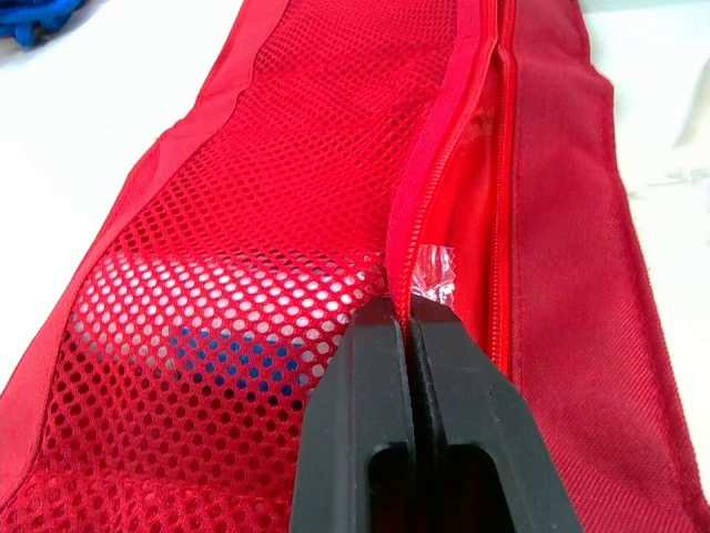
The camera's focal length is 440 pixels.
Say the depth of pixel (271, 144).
about 14.5 cm

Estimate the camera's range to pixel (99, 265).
about 12.1 cm

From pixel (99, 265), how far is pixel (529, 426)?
about 11.6 cm

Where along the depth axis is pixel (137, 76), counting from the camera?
about 23.5 cm

